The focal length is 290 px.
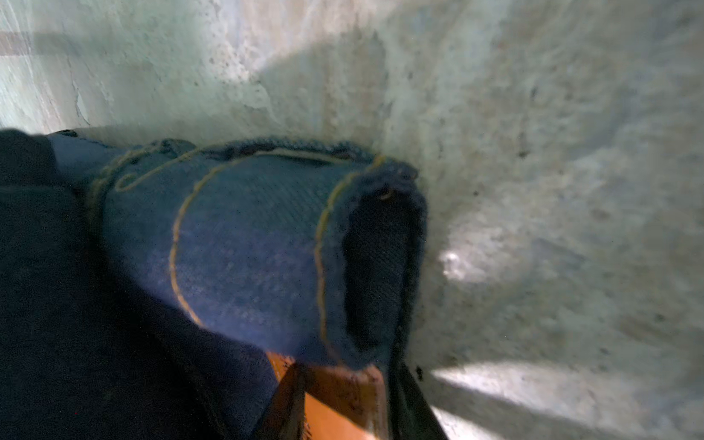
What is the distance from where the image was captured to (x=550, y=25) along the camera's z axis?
0.148 ft

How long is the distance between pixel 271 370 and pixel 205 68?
10.5cm

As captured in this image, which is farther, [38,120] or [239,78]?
[38,120]

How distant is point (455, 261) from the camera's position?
0.225 feet

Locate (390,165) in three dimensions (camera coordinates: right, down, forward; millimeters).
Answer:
(9, -12, 66)

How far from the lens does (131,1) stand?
106mm

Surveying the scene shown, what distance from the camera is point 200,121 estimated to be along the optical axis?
108mm

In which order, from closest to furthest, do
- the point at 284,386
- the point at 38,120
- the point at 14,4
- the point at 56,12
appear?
the point at 284,386 → the point at 56,12 → the point at 14,4 → the point at 38,120

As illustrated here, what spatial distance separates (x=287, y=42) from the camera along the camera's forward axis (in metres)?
0.073

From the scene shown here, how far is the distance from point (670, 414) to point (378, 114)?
0.078 meters

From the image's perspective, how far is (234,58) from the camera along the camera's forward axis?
8.6 cm

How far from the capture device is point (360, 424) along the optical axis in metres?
0.086

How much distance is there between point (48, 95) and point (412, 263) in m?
0.314

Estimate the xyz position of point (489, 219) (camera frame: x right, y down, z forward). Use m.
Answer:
(0.029, 0.000, 0.061)

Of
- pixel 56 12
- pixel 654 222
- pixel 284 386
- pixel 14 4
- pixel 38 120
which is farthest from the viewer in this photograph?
pixel 38 120

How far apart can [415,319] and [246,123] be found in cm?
7.8

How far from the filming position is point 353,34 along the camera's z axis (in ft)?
0.204

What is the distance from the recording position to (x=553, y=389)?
0.067m

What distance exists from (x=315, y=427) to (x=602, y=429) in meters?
0.083

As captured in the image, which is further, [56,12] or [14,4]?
[14,4]

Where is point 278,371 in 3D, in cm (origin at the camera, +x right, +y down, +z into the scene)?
(-2.7, 5.2, 10.6)

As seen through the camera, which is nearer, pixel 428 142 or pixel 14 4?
pixel 428 142

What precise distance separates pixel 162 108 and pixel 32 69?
21.1 cm
